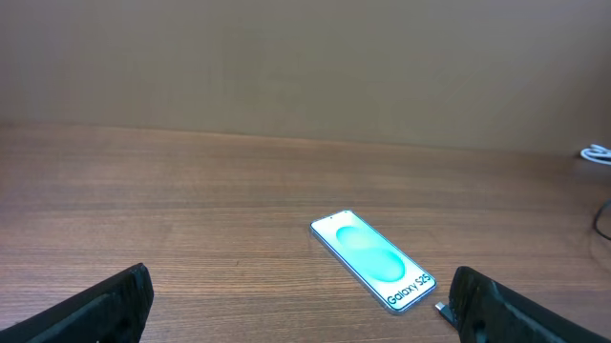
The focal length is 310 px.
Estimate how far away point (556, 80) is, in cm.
64.2
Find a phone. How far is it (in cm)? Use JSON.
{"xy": [393, 277], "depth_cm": 32.7}
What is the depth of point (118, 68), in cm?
51.8
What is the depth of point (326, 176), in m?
0.51
